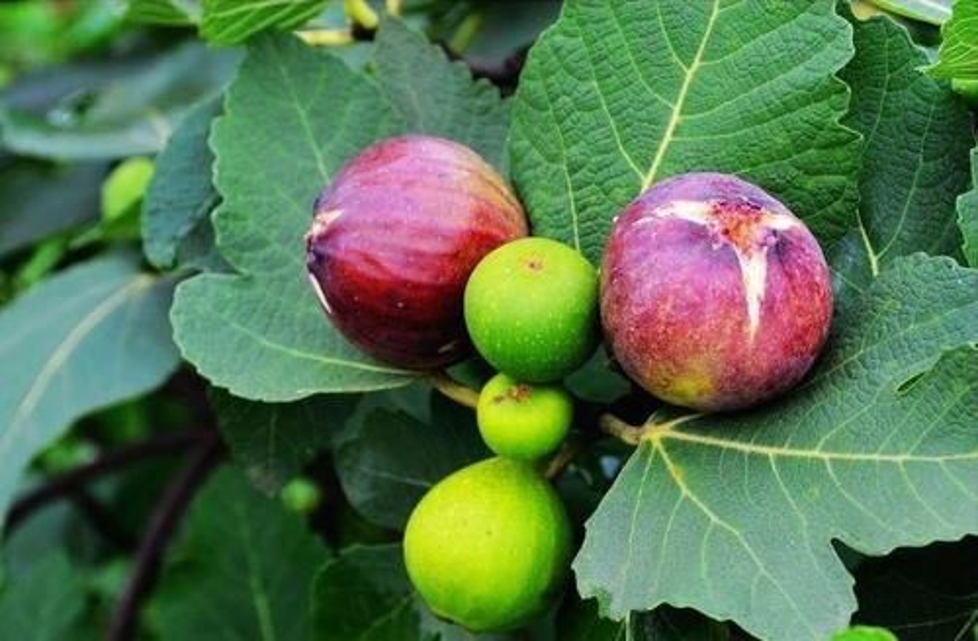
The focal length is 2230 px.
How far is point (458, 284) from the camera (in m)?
0.461
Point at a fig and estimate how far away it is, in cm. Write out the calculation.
Position in the image: (714, 294)
Edges: (644, 194), (783, 391)
Size in pixels = sqrt((783 - 644)^2 + (391 - 194)^2) = 241 px
Real size: about 4.6 cm
Depth = focal length * real size / size in pixels = 2230 * 4.6 / 241 = 42.6 cm
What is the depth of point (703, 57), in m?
0.471
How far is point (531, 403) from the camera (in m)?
0.455
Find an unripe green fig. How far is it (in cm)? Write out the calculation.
Position in the image: (489, 546)
Edges: (452, 620), (529, 466)
Size in pixels = sqrt((529 - 452)^2 + (620 - 466)^2) = 172 px
Real size: about 3.5 cm
Depth = focal length * real size / size in pixels = 2230 * 3.5 / 172 = 45.4 cm
